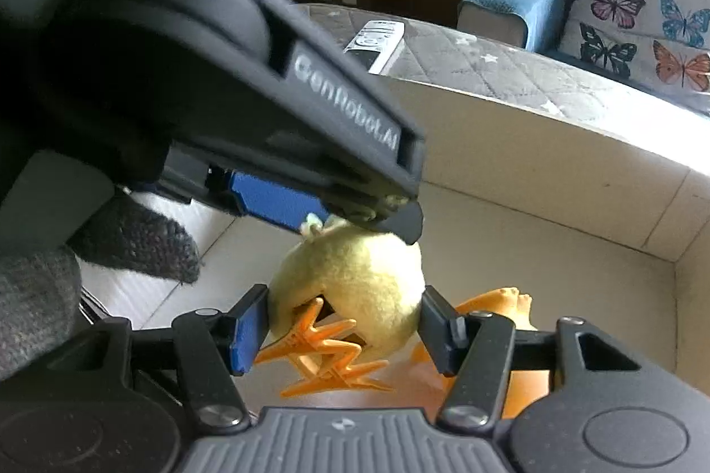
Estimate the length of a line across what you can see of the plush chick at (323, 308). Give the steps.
True size ≈ 4.5 cm
Edges: (269, 298), (416, 325)
Size in the image = √((416 - 269)² + (325 - 298)²) = 149 px
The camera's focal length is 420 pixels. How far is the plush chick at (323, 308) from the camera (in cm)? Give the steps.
Distance from the camera = focal length × true size / size in the image = 420 × 4.5 / 149 = 12.7 cm
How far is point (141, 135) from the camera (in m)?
0.08
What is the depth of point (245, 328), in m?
0.10
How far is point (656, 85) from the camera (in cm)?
101.6
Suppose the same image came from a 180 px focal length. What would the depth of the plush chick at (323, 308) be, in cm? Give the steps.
Distance from the camera = focal length × true size / size in the image = 180 × 4.5 / 149 = 5.4 cm
